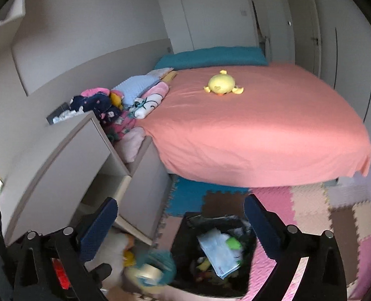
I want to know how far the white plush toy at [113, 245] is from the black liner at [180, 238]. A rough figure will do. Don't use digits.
thirty-five centimetres

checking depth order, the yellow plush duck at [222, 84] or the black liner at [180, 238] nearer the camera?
the black liner

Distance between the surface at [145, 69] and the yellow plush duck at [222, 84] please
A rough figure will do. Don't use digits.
one hundred nine centimetres

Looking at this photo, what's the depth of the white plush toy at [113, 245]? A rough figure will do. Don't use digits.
fifty-eight centimetres

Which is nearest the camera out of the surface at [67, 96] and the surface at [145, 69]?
the surface at [67, 96]

